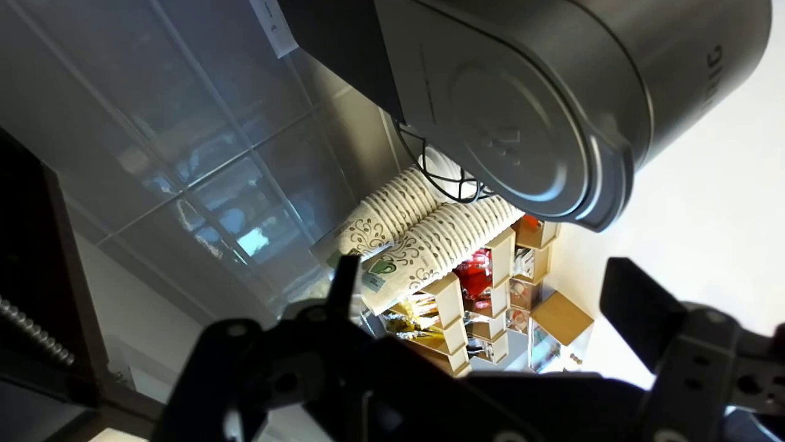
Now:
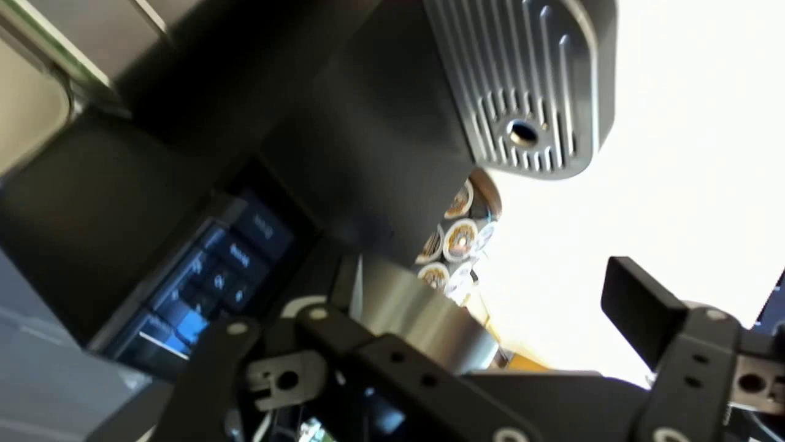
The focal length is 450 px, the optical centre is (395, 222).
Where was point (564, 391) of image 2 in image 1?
on the gripper
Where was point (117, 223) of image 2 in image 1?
out of view
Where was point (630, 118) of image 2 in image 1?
out of view
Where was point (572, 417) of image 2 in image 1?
on the gripper
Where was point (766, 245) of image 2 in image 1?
out of view
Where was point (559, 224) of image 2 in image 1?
[742, 98]
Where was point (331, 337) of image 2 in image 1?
on the gripper
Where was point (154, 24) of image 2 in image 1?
out of view
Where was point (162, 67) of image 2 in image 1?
out of view
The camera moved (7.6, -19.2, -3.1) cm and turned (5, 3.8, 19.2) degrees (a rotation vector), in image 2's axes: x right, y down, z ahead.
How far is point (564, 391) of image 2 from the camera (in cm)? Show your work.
Match in image 1: it moves with the camera, so can't triangulate
Depth by eye: about 9.0 cm
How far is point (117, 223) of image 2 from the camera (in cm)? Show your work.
Match in image 1: out of view, so can't triangulate
Depth by eye: about 24.7 cm
